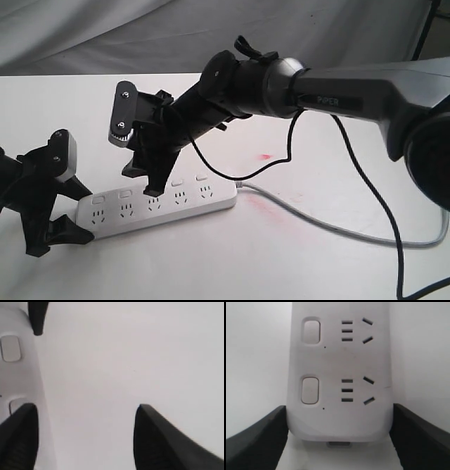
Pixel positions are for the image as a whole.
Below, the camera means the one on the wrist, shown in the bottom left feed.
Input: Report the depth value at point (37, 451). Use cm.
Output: 12.0 cm from the camera.
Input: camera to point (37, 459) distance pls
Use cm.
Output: 15.9 cm from the camera.
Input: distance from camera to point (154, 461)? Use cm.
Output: I'd say 9.9 cm.
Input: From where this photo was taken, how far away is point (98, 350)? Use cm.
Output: Roughly 21.7 cm from the viewpoint.
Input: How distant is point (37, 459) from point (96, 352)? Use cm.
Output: That's roughly 9.1 cm.
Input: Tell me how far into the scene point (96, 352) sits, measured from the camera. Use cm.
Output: About 21.6 cm.
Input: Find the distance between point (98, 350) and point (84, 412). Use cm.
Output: approx 4.8 cm
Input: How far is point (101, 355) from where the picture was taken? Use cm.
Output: 21.7 cm.
